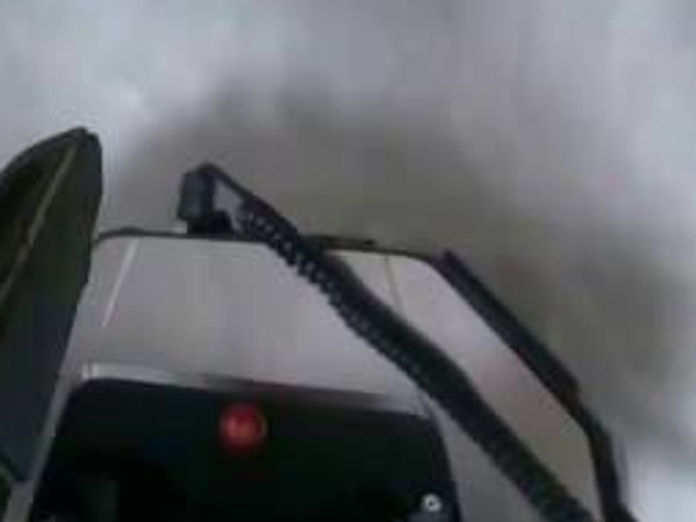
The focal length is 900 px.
Q1. how about the spot at [185, 328], is it farther than 100 centimetres from the camera
A1. no

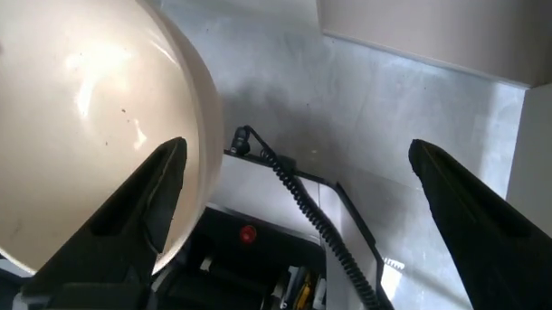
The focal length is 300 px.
Q2. how about the spot at [537, 107], is it farther than 20 centimetres from the camera
A2. yes

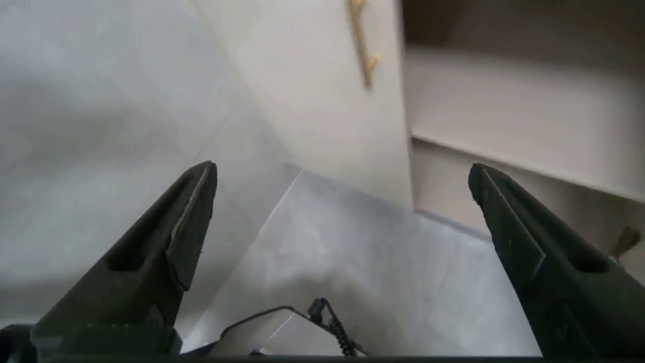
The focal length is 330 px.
Q3. how about the spot at [600, 217], is it farther than 40 centimetres from the camera
A3. yes

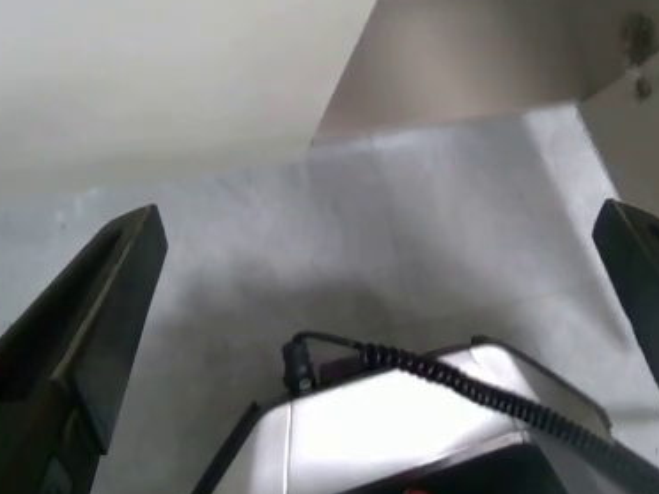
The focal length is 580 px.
Q4. how about the spot at [383, 360], is it farther than 39 centimetres from the camera
A4. yes

